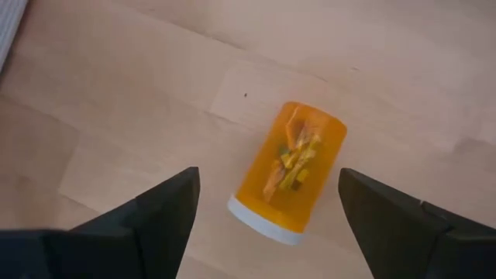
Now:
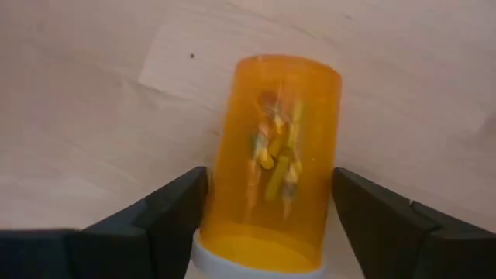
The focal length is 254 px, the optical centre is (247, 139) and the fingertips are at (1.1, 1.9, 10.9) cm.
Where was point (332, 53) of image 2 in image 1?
[342, 95]
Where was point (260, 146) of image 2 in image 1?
[286, 153]
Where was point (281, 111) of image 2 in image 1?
[303, 137]
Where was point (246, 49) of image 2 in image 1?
[283, 92]
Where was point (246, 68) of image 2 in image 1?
[287, 108]
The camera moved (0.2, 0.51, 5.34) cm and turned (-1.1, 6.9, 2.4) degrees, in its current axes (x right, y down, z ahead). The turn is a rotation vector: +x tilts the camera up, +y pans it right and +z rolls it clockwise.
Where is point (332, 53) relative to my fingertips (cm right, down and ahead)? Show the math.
Match in image 1: (342, 95)
Lens distortion: small
Without the rotation = (342, 95) rotated by (1.1, -6.9, -2.4) degrees = (307, 88)
Parallax in y = 88 − 53 = 35 px
Pixels from centre = 88 − 139 = -51 px
Depth = (focal length × move down − pixels from centre × move ahead) ÷ parallax = (254 × 0.51 − (-51) × 5.34) ÷ 35 = (129.54 − (-272.34)) ÷ 35 = 401.88 ÷ 35 = 11.5 cm
Right of the camera = (x − centre x) × depth ÷ focal length = (332 − 247) × 11.5 ÷ 254 = 3.8 cm
Down from the camera = (y − centre y) × depth ÷ focal length = (53 − 139) × 11.5 ÷ 254 = -3.9 cm
Offset = (right, down, depth) − fingertips = (3.8, -3.9, 11.5) − (1.1, 1.9, 10.9) = (2.7, -5.8, 0.6) cm
If I closed now, would that point be between the fingertips? no
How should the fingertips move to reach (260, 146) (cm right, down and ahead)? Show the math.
Match in image 1: (286, 153)
Lens distortion: small
Without the rotation = (286, 153) rotated by (1.1, -6.9, -2.4) degrees = (256, 147)
Parallax in x = 256 − 260 = -4 px, too small to triangulate
Estimated depth ≈ 9.0 cm
Right of the camera = (x − centre x) × depth ÷ focal length = (260 − 247) × 9.0 ÷ 254 = 0.5 cm
Down from the camera = (y − centre y) × depth ÷ focal length = (146 − 139) × 9.0 ÷ 254 = 0.2 cm
Offset = (right, down, depth) − fingertips = (0.5, 0.2, 9.0) − (1.1, 1.9, 10.9) = (-0.6, -1.7, -1.9) cm
If I closed now, would that point be between the fingertips? no
